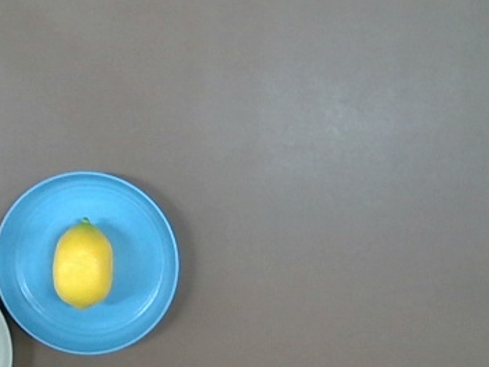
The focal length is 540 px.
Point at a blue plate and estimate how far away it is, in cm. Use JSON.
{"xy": [138, 231], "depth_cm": 59.2}
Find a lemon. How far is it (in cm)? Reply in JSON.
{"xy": [82, 257], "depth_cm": 54.1}
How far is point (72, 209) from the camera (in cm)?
59.1
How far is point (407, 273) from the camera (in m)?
0.602
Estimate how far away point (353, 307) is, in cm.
60.7
